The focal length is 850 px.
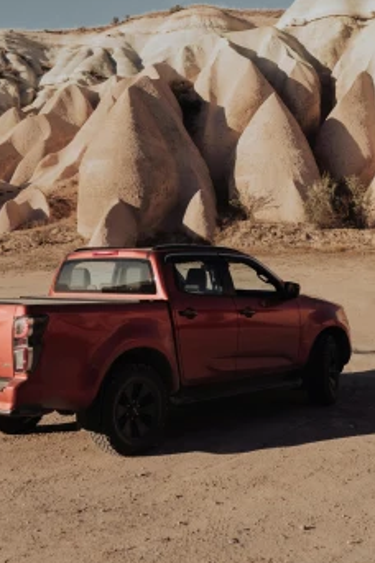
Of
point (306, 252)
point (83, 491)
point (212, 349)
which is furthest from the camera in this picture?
point (306, 252)

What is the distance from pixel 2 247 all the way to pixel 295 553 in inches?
801

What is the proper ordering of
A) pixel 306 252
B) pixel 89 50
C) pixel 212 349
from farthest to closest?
pixel 89 50
pixel 306 252
pixel 212 349

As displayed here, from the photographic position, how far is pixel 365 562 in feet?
15.5

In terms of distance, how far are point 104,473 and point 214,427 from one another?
176cm

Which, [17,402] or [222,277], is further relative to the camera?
[222,277]

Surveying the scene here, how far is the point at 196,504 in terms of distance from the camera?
18.7 feet

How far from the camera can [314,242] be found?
75.6 ft

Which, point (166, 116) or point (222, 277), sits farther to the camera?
point (166, 116)

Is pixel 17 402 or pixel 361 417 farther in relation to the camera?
pixel 361 417

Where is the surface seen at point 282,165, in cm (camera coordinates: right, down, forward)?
(286, -352, 2556)

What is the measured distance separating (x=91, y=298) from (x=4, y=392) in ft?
5.75

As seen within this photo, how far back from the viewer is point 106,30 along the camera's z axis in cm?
7377

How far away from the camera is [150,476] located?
251 inches

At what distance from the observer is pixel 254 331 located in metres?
8.09

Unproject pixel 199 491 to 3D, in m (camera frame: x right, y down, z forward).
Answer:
(0.09, 1.47, 6.00)

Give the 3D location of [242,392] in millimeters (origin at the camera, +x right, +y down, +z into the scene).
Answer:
(515, 1035, 7952)

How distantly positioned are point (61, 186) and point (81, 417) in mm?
21676

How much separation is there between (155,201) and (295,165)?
4425 mm

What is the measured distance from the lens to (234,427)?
7996 mm

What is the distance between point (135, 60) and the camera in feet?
182

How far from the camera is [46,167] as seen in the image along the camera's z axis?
30.3 m

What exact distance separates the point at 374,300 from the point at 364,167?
11.2m
